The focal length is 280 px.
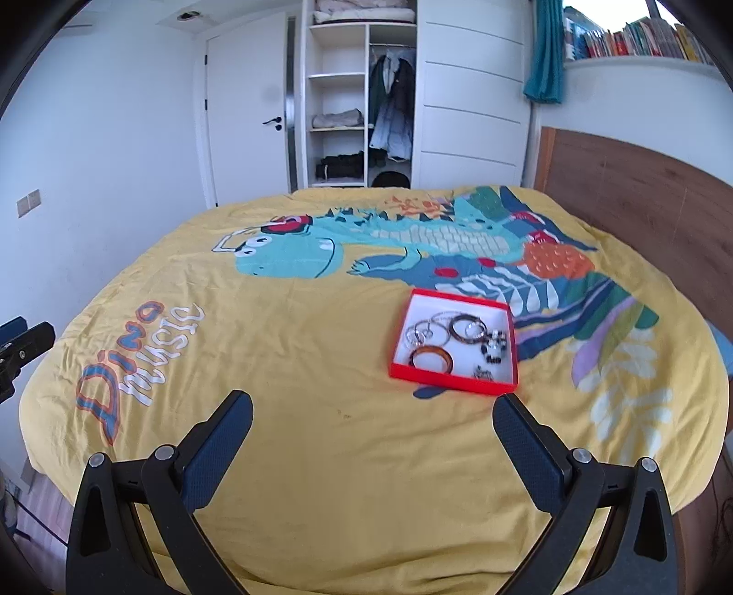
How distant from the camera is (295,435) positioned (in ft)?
1.175

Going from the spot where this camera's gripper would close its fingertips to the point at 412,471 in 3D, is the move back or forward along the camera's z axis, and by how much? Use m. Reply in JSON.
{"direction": "forward", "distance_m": 0.185}

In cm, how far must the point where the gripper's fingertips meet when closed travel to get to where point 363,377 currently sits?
32.2

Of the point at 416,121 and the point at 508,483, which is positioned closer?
the point at 508,483

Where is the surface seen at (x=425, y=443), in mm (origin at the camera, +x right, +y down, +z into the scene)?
(70, 177, 346)

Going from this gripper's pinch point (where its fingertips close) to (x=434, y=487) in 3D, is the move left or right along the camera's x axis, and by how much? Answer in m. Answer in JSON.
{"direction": "right", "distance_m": 0.074}

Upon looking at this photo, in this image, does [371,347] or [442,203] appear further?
[442,203]

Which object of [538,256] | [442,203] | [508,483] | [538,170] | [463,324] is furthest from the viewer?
[538,170]

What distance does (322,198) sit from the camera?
1.203 metres

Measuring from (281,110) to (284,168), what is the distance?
0.478 metres

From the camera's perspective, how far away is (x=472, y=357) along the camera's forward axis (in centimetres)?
47.7

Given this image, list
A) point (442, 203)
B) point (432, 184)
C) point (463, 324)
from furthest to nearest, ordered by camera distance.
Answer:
point (432, 184), point (442, 203), point (463, 324)

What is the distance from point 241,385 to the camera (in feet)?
1.381

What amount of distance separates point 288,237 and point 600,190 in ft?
4.155

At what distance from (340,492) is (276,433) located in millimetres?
126

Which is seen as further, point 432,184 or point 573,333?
point 432,184

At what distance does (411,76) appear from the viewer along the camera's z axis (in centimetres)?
124.0

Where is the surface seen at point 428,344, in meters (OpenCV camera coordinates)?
(0.100, 0.058, 0.500)

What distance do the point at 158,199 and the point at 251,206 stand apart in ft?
3.767

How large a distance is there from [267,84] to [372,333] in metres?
2.165

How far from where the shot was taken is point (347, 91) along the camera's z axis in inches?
64.28

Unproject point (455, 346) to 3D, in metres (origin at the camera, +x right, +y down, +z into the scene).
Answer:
(0.150, 0.063, 0.497)

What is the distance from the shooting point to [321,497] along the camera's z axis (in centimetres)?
28.6

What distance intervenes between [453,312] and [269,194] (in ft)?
6.803

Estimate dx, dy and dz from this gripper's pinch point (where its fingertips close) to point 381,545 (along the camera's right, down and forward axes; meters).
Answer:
(0.009, 0.229, 0.110)

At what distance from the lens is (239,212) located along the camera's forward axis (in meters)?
1.163

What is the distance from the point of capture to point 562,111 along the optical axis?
3.224ft
